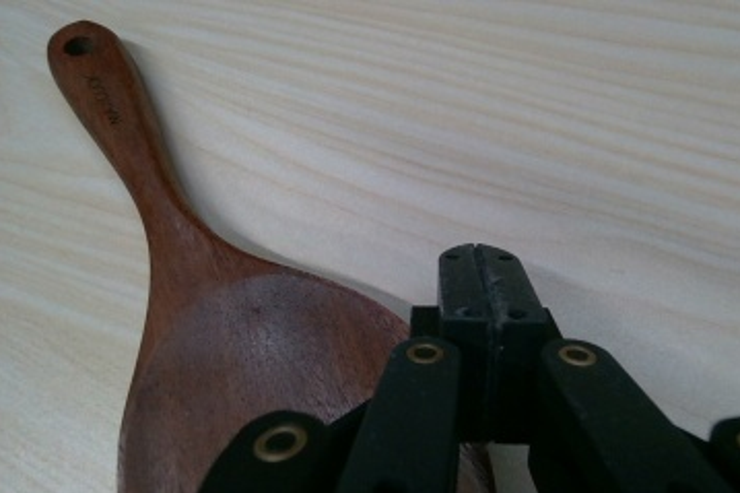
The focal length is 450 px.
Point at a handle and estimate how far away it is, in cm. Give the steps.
Position in the image: (95, 73)
Edges: (103, 150), (155, 119)
Apparent span = sqrt((155 - 103)**2 + (150 - 119)**2) = 61 px
Real span ~ 1.8 cm
Depth = focal length * real span / apparent span = 450 * 1.8 / 61 = 13.3 cm
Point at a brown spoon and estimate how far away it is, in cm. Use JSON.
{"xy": [268, 341], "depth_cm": 9.3}
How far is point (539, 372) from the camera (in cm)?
7.0
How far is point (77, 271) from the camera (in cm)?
13.0
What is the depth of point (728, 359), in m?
0.113
